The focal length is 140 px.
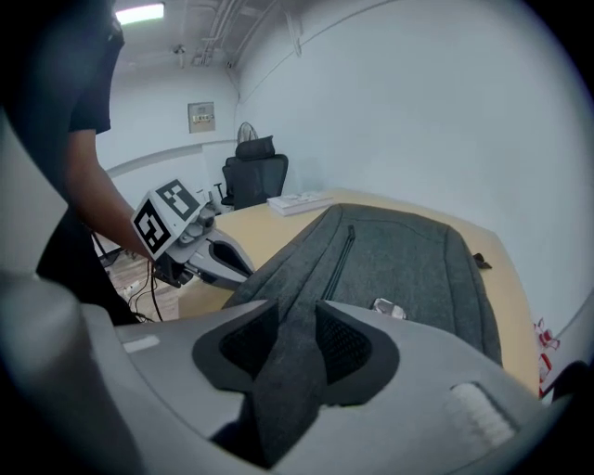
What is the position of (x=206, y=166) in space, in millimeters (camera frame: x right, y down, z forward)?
(-1552, -1113, 2032)

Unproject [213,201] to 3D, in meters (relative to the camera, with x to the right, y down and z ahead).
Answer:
(-1.528, -0.538, 2.297)

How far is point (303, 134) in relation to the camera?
1.098 metres

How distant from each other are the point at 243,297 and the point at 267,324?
6.9 cm

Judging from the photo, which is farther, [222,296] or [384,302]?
[222,296]

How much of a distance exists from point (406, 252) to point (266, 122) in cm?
195.3

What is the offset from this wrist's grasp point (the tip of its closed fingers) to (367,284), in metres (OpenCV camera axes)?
(0.103, 0.020, 0.068)

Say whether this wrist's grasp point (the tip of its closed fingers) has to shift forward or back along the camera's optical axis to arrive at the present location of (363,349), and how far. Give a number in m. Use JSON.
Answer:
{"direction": "back", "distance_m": 0.053}

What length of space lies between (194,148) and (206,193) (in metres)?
0.789

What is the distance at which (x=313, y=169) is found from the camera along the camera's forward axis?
1.183 meters

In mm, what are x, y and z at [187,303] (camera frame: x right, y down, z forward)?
(-203, 134, 202)

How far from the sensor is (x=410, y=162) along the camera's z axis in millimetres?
564

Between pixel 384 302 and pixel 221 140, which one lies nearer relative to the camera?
pixel 384 302

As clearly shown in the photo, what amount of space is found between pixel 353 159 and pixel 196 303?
1060 millimetres

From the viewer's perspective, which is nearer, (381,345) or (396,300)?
(381,345)

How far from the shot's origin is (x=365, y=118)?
25.87 inches

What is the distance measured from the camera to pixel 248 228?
1.487 ft

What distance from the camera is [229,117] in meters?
1.919

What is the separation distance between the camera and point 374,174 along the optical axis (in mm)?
772

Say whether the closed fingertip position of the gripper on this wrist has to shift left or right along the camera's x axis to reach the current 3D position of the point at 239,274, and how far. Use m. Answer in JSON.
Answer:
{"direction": "left", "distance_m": 0.078}

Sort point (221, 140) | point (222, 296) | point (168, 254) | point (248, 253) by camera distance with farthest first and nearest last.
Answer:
point (221, 140)
point (248, 253)
point (222, 296)
point (168, 254)

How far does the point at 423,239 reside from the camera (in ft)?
0.683

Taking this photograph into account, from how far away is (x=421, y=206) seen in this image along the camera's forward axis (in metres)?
0.607

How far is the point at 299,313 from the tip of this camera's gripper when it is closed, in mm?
57

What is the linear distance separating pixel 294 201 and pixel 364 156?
597mm

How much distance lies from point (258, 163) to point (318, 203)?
661 millimetres

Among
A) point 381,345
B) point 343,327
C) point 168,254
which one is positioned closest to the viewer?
point 381,345
